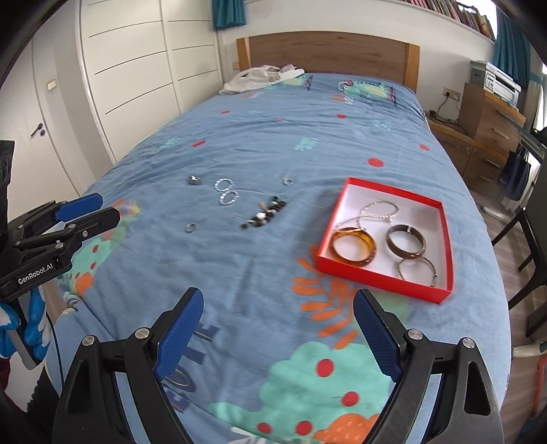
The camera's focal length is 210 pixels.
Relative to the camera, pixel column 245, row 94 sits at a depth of 1.146 m.
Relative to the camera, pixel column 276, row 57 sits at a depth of 1.371 m.
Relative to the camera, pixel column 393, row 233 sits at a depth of 0.331 m.
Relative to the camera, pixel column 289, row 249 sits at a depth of 0.324 m.
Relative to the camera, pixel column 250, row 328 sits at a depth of 0.251 m.
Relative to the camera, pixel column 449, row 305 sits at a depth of 0.222 m.
